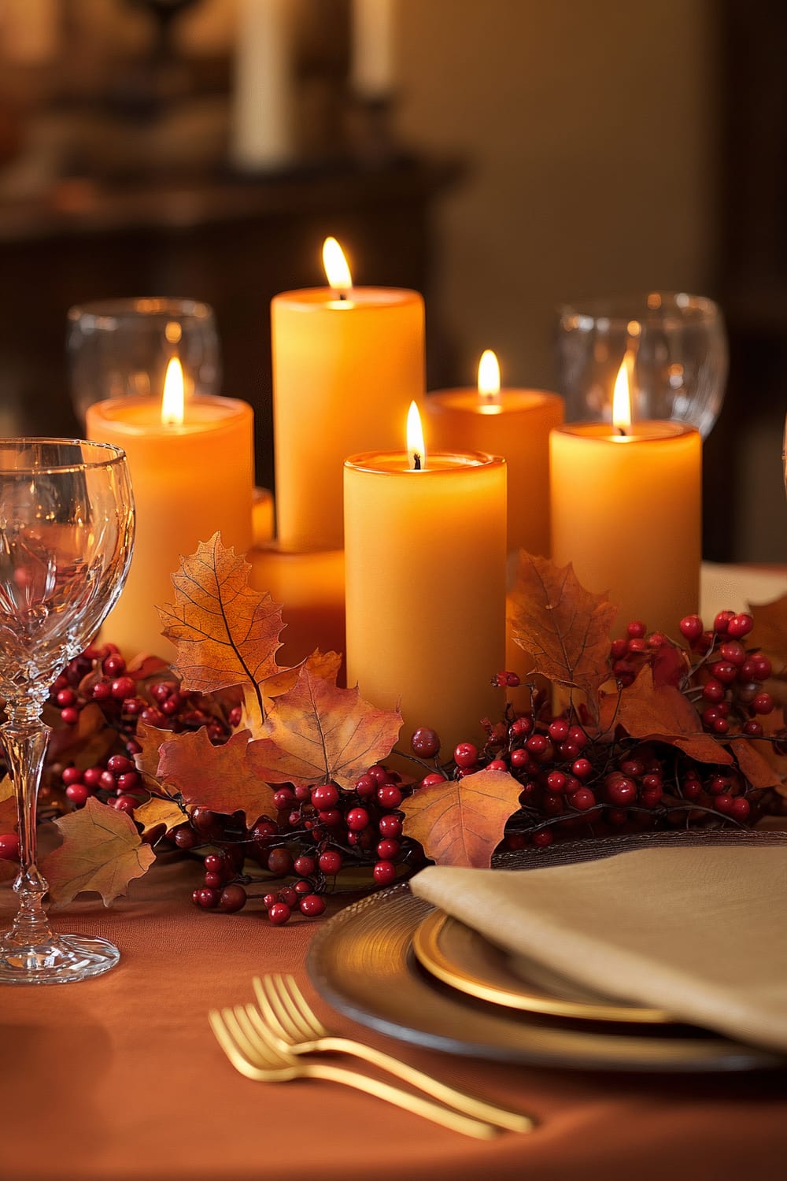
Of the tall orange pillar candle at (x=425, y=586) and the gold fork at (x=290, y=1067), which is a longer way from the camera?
tall orange pillar candle
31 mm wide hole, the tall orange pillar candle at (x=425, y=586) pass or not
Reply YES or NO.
NO
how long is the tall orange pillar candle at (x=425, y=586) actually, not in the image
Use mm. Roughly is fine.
145
